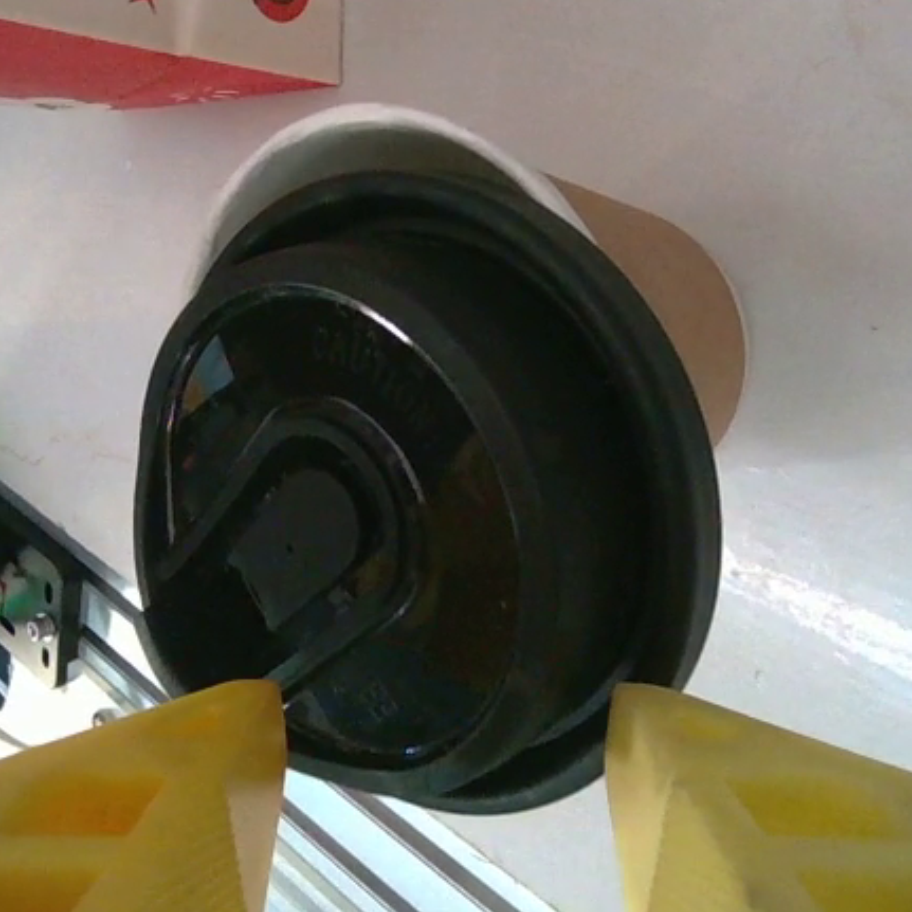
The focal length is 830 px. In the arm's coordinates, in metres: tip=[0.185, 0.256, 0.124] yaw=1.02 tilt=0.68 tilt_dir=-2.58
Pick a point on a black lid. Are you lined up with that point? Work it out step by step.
Black lid: at (426, 477)
Spot straight below the gripper: (454, 716)
Offset right in the picture: about -0.004 m
Offset up in the picture: about 0.027 m
Picture right, in the arm's axes = (cos(yaw), sin(yaw)) = (cos(1.02), sin(1.02)) = (0.523, 0.852)
Picture up, in the arm's axes = (-sin(yaw), cos(yaw)) = (-0.852, 0.523)
Move = offset right * picture right + offset up * picture up = -0.004 * (0.523, 0.852) + 0.027 * (-0.852, 0.523) = (-0.025, 0.011) m
Target = tip + move = (0.185, 0.256) + (-0.025, 0.011) = (0.160, 0.267) m
Length of the move = sqrt((-0.025)^2 + 0.011^2) = 0.027 m
Lined up (within 0.02 m)? 0.027 >= 0.02, so no
